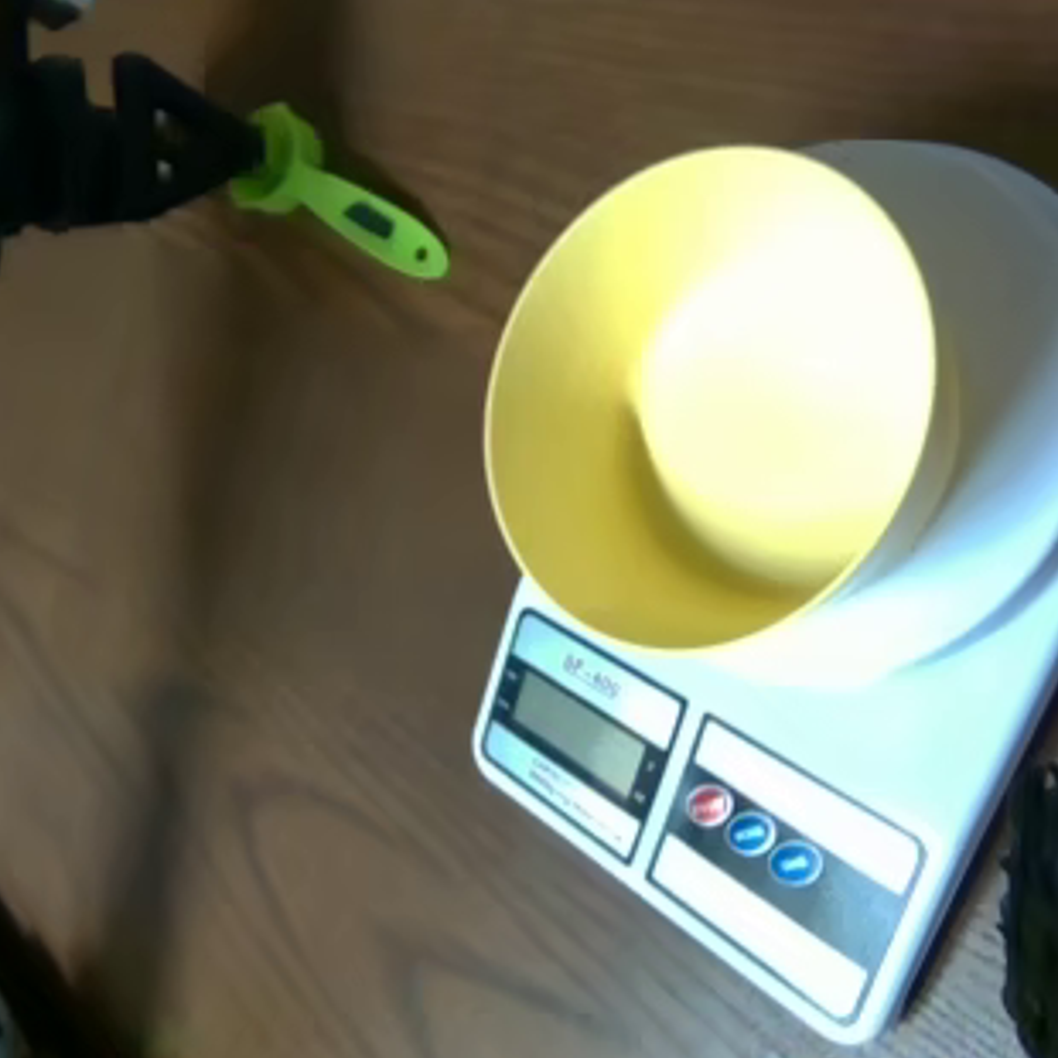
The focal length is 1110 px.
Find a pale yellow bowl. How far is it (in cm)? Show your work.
Position in the image: (715, 411)
Endpoints: (636, 176), (783, 619)
Apparent span = sqrt((783 - 636)^2 + (619 - 176)^2) = 467 px
Real span ≈ 11.5 cm
Depth = focal length * real span / apparent span = 1110 * 11.5 / 467 = 27.3 cm
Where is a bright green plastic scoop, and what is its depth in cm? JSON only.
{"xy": [291, 182], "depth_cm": 48.1}
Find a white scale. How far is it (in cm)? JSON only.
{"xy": [783, 803], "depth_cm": 29.3}
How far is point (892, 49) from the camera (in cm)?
31.9
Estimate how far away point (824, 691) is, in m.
0.28
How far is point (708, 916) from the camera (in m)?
0.31
